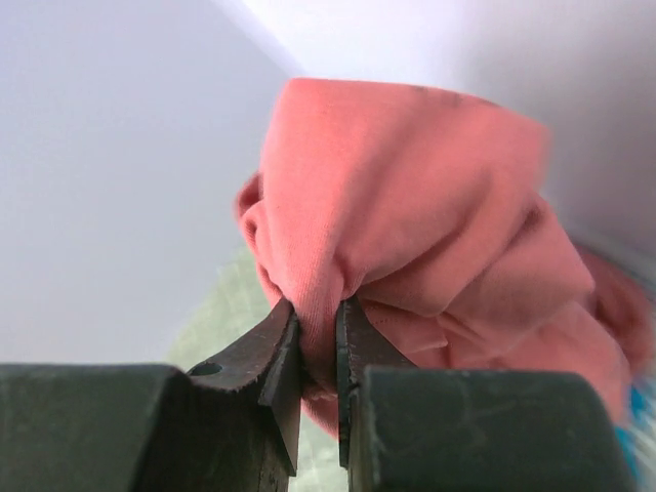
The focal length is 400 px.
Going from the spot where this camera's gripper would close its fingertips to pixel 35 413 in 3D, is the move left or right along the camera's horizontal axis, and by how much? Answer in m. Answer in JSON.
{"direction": "left", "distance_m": 0.018}

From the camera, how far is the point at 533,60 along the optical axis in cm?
23.8

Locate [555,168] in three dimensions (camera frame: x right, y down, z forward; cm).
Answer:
(18.4, -6.3, 33.6)

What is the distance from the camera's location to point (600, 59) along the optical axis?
0.20m

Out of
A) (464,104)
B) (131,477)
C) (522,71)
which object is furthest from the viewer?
(522,71)

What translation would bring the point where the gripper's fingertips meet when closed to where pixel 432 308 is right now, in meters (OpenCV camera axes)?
(0.041, 0.006, 0.002)

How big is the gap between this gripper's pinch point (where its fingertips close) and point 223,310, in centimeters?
65.4

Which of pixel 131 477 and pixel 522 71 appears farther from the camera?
pixel 522 71

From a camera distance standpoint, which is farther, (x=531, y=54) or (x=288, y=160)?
(x=531, y=54)

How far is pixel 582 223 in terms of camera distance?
1.242 feet

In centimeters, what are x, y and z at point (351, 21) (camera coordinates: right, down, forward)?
(1.3, -19.8, 35.6)

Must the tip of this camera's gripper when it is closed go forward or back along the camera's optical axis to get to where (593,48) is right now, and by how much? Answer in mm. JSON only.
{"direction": "forward", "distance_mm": 49}

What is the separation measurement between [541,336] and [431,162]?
0.13 m

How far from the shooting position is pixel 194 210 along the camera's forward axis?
68.2 centimetres

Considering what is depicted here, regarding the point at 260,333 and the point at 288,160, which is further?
the point at 288,160

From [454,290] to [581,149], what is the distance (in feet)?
0.67

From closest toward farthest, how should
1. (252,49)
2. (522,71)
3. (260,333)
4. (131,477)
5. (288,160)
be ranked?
(131,477) < (260,333) < (288,160) < (522,71) < (252,49)

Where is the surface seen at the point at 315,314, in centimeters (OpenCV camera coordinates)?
(-0.6, 2.0, 11.5)

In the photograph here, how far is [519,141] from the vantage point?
155mm

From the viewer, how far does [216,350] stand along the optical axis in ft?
2.42

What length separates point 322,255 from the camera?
11.9cm

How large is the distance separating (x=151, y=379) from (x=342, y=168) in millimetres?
103

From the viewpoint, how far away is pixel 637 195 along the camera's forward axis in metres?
0.29

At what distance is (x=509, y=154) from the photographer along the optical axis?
0.504 ft

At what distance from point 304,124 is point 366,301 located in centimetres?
6.8

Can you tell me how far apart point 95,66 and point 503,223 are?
0.53 meters
